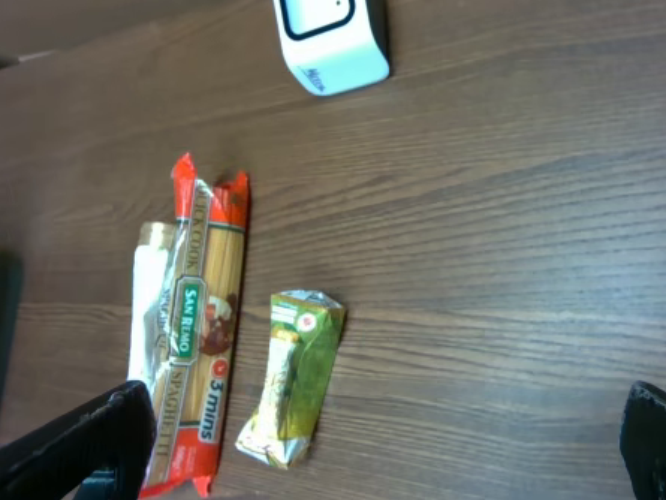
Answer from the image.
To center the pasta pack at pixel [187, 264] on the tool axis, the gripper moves 7.2 inches to the left and 5.6 inches down.
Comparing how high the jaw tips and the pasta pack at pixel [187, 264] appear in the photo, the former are lower.
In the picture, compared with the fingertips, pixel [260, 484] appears lower.
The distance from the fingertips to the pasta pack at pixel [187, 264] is 15.5 inches.
